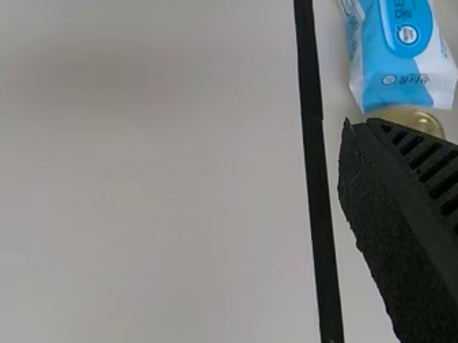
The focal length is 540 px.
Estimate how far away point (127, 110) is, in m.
0.475
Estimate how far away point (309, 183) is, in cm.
45.0
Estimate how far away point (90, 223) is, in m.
0.432
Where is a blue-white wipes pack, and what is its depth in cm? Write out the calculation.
Location: (404, 67)
Opposite edges: (347, 41), (437, 29)
Span in pixels = sqrt((437 - 347)**2 + (41 - 29)**2) = 91 px
True span ~ 7.5 cm
Depth = focal length * true span / span in pixels = 540 * 7.5 / 91 = 44.5 cm
